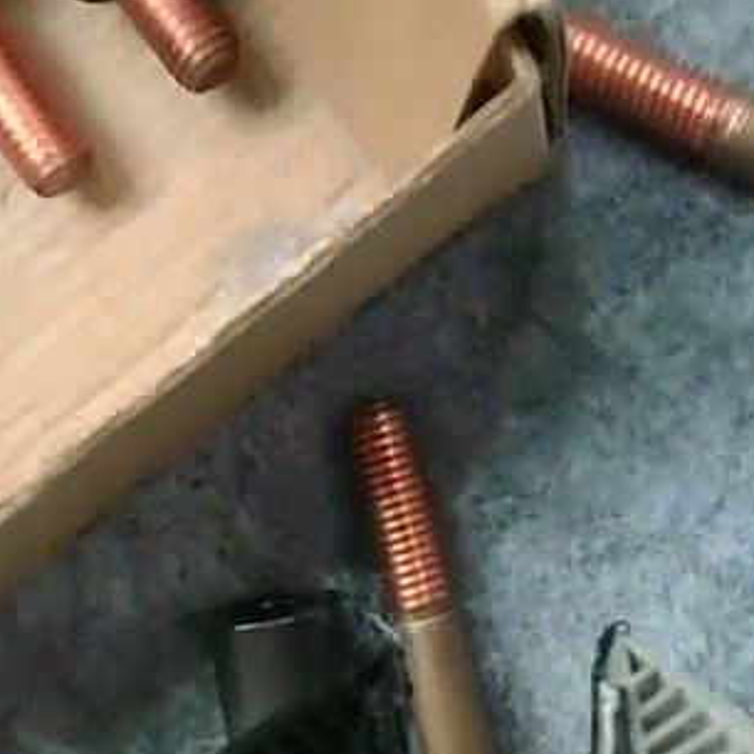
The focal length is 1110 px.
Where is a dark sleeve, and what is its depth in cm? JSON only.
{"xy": [275, 651], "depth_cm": 14.3}
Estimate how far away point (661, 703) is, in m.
0.117
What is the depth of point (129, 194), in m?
0.148
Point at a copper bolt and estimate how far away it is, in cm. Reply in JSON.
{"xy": [421, 587], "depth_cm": 14.7}
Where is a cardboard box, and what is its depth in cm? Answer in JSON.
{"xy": [53, 292], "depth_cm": 15.1}
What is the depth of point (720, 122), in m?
0.136
